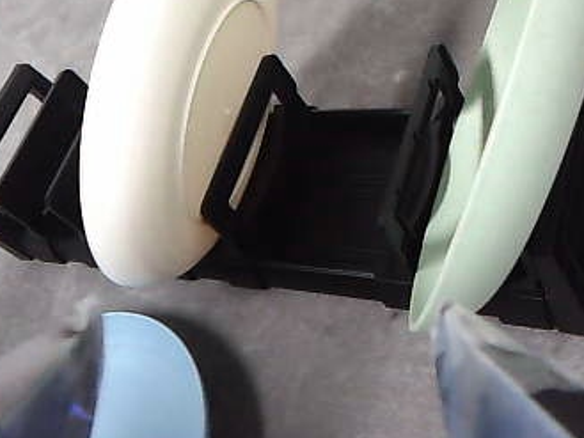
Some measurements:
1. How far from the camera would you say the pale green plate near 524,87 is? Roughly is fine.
24 cm.
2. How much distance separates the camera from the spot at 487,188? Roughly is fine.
24 cm.
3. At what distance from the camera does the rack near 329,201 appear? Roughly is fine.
46 cm.
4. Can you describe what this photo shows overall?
A black rack with upright dividers sits on a grey surface, holding a cream plate and a pale green plate on their edges. Part of a light blue round item is visible at the lower left. Blurry gripper fingers show at the bottom corners.
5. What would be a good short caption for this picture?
Pastel dishes and a black rack seen from a gripper's camera.
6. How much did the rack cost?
The photo doesn't show what the rack cost, so I can't tell.
